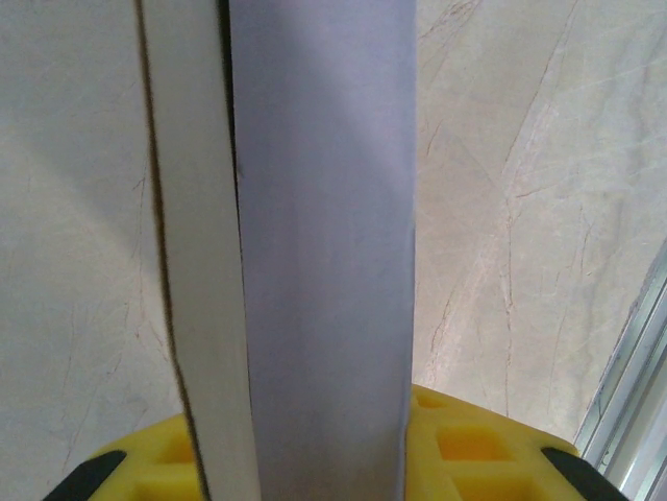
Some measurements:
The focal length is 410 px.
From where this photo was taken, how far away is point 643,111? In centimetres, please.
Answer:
20 cm
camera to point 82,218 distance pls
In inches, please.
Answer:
8 in
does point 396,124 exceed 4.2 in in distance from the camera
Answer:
no
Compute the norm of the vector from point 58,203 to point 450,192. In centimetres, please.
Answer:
19 cm
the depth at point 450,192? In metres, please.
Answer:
0.20 m
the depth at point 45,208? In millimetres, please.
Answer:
193 mm
